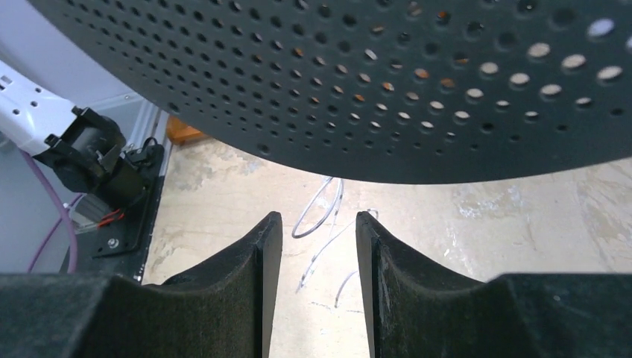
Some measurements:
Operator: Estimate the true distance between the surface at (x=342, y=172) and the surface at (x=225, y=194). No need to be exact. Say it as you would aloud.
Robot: Sixteen inches.
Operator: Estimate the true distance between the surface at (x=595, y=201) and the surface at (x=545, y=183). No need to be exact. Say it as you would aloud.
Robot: Two inches.
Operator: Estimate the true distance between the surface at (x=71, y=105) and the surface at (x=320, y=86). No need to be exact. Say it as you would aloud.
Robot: Seventeen inches.
